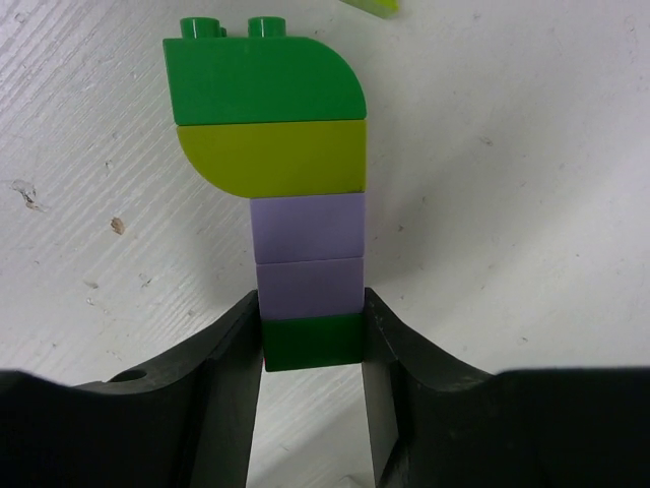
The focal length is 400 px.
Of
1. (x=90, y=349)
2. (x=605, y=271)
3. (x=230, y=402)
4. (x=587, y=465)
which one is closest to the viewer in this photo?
(x=587, y=465)

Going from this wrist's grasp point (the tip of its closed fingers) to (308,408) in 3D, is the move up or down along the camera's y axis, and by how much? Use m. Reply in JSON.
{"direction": "down", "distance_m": 0.052}

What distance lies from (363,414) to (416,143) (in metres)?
0.122

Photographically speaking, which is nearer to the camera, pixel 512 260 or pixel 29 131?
pixel 29 131

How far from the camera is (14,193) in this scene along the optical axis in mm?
125

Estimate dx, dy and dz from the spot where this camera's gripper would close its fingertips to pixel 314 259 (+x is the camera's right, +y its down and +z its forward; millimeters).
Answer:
(1, -15, -31)

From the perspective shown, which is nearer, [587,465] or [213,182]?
[587,465]

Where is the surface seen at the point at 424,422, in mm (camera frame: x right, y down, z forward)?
(12, 21, 48)

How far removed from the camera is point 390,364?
8.1 centimetres

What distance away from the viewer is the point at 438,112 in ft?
0.448

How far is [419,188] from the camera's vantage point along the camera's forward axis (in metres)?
0.146

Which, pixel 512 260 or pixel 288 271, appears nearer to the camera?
pixel 288 271

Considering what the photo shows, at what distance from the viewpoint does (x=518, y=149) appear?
0.146 m

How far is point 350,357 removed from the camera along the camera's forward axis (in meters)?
0.131

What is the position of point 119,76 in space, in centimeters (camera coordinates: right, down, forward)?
(-6.2, -5.0, 11.8)

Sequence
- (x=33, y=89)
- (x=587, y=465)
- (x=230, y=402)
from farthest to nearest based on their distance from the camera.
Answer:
(x=33, y=89) → (x=230, y=402) → (x=587, y=465)

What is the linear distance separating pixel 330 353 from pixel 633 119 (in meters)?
0.142

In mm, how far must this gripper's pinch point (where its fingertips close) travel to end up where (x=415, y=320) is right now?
48

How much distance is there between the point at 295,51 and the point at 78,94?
0.069 metres

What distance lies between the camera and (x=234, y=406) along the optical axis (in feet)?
0.303

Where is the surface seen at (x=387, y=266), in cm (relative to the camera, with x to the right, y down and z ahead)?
(2.3, 0.8, 15.6)

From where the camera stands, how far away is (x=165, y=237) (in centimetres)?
13.8

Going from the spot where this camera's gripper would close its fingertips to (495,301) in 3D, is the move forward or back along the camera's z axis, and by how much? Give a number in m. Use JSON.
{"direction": "forward", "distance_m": 0.021}

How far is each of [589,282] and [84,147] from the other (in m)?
0.203

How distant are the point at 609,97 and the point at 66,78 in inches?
7.13

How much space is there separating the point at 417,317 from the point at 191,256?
93 millimetres

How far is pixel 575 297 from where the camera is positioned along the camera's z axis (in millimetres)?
177
